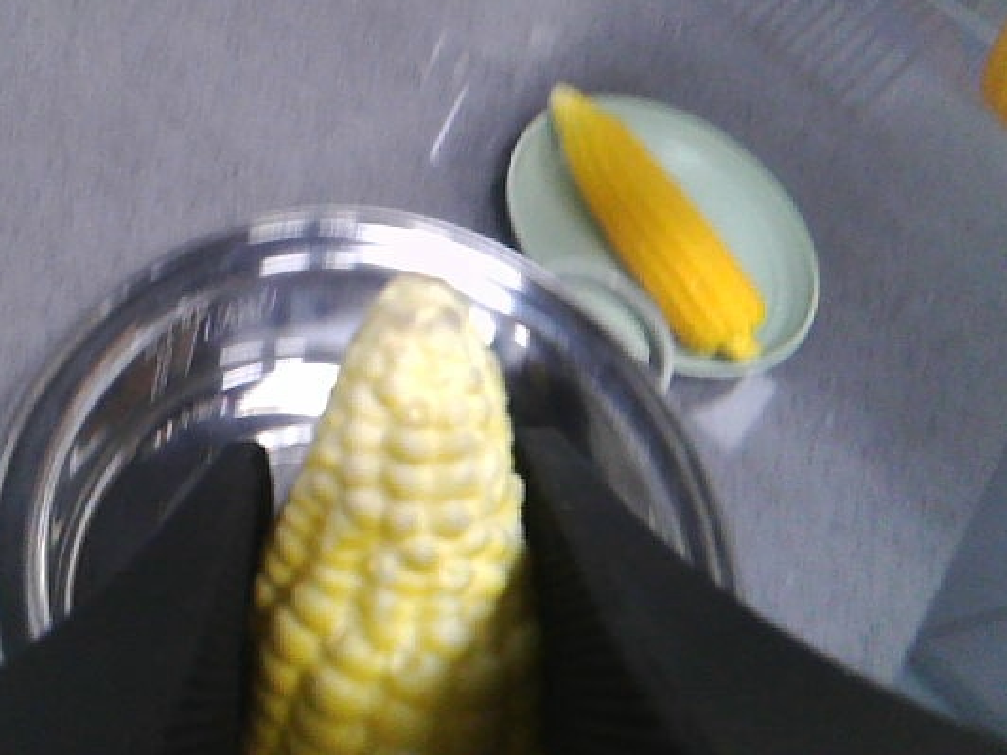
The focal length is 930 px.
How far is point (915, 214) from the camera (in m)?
0.661
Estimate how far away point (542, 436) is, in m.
0.111
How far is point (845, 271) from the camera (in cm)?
60.7
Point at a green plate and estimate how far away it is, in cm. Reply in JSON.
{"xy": [725, 180], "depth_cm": 59.5}
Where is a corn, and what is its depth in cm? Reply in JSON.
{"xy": [394, 615], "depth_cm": 8.3}
